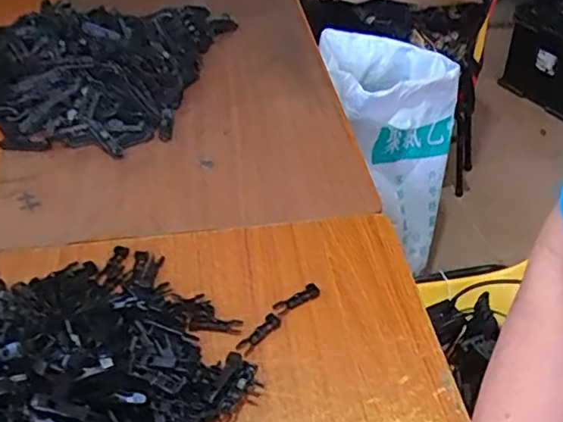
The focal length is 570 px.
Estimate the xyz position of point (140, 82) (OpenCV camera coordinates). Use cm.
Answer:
(-21.6, -20.0, 94.0)

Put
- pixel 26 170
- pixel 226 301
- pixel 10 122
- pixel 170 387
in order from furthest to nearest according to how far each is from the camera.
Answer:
pixel 10 122 → pixel 26 170 → pixel 226 301 → pixel 170 387

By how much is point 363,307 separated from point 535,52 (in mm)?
1891

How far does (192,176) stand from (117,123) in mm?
168

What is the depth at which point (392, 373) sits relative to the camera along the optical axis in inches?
22.02

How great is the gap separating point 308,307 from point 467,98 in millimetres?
1060

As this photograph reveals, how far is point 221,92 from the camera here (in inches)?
39.80

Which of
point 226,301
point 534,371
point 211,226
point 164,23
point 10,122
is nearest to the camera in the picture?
point 534,371

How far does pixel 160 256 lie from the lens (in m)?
0.688

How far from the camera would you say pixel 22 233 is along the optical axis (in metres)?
0.720

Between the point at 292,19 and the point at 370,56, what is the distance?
7.68 inches

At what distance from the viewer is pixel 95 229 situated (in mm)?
718

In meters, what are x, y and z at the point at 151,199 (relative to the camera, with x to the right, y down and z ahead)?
(-0.162, -0.014, 0.756)

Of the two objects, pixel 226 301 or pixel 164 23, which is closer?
pixel 226 301

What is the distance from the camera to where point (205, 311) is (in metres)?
0.619

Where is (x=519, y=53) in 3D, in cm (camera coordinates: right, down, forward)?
(93.4, -62.1, 218.6)

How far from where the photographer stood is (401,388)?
54.6 centimetres

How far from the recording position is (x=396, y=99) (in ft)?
3.673

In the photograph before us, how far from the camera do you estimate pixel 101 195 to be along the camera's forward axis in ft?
2.505

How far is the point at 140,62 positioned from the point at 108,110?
119 millimetres

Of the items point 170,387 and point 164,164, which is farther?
point 164,164

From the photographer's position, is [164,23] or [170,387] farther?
[164,23]

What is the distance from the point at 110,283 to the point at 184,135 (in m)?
0.305
